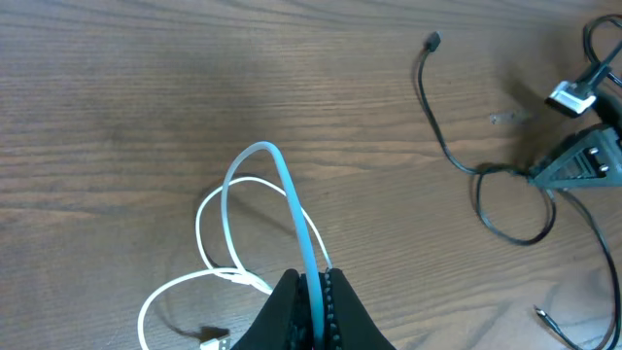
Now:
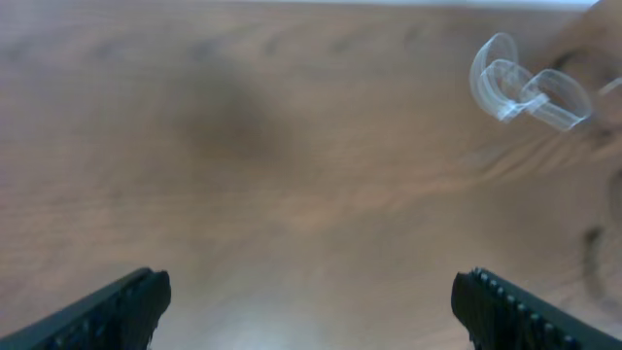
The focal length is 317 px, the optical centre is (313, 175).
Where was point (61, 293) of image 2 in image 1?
[55, 236]
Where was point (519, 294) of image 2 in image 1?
on the gripper
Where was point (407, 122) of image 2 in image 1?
[431, 78]
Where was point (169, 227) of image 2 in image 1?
[174, 172]
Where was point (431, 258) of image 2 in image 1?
[456, 221]
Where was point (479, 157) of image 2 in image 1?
[506, 120]
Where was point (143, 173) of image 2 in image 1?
[146, 114]
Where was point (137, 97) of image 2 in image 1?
[140, 33]
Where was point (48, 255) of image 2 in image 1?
[40, 195]
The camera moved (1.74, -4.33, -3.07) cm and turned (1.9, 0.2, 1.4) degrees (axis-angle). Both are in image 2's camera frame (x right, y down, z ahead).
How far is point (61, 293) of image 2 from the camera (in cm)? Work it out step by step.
In image 1: (55, 236)
Lens distortion: small
With the camera's turn undone = (55, 236) rotated by (-1.9, -0.2, -1.4) degrees = (53, 254)
Parallax in y = 254 - 293 = -39 px
Pixels from centre = 254 - 175 = 79 px
Depth = (focal length · move down - pixels from centre · move ahead) / parallax = (317 · (-4.33) - 79 · (-3.07)) / (-39) = (-1372.61 - (-242.53)) / (-39) = -1130.08 / (-39) = 29.0 cm
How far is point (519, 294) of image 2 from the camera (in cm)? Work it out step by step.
In image 1: it moves with the camera, so can't triangulate
Depth ≈ 7.5 cm
